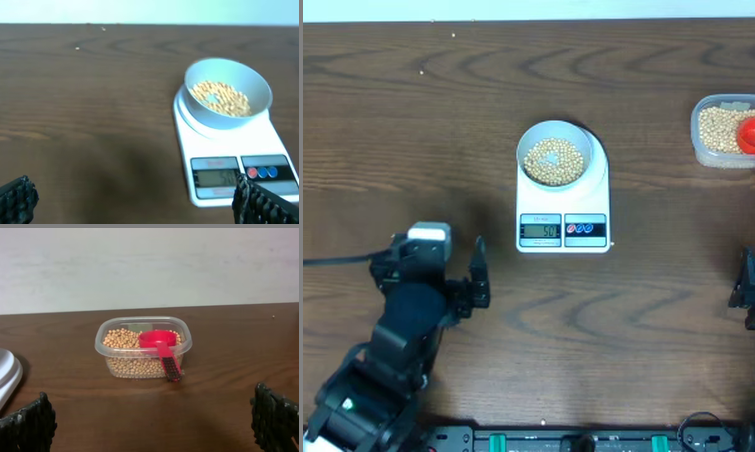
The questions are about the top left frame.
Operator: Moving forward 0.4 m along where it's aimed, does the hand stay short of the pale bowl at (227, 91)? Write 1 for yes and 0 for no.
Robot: 0
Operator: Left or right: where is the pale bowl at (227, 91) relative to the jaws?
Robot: Right
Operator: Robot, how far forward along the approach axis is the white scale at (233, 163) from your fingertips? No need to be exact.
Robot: 16 cm
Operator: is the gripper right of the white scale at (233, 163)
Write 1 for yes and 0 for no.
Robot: 0
